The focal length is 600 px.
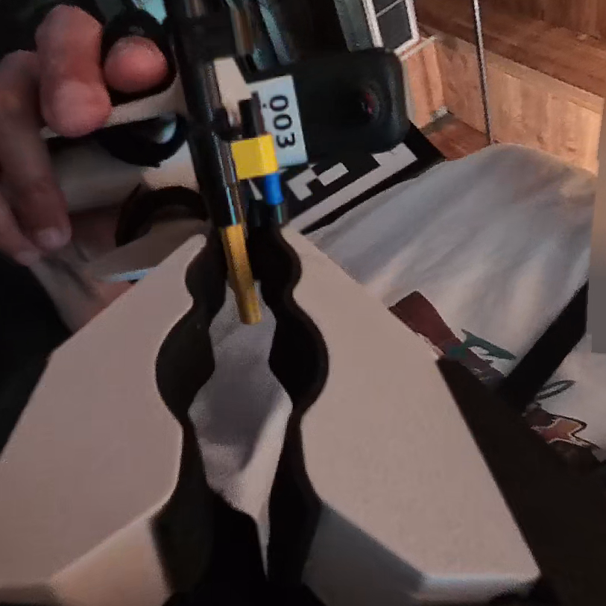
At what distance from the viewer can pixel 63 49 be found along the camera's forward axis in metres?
0.173

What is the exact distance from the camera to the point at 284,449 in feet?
0.275

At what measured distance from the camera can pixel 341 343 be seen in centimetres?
10.0

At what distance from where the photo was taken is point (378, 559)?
6.7 cm

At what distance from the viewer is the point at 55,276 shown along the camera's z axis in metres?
0.339

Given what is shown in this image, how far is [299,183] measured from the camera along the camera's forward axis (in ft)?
2.671

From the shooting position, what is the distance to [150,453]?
0.254ft

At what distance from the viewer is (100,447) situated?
78 millimetres

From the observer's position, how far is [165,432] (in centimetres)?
8.0

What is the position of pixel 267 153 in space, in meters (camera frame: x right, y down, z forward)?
(-0.009, -0.032, 0.127)
